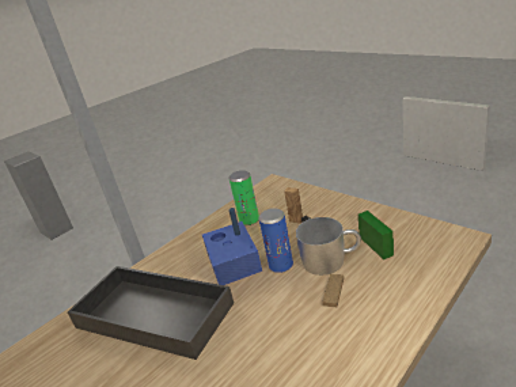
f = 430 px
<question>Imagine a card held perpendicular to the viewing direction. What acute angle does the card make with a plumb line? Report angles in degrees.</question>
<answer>29</answer>
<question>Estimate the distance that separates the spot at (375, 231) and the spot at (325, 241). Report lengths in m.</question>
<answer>0.121</answer>
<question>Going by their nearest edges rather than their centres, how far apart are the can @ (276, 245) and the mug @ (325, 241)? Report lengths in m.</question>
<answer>0.016</answer>
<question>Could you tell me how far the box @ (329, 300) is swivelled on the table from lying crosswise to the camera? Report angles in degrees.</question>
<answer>71</answer>
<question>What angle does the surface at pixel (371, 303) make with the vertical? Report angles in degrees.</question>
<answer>90</answer>
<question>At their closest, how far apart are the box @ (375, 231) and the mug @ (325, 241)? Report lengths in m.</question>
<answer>0.028</answer>
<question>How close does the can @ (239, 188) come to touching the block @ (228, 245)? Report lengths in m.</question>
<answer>0.058</answer>
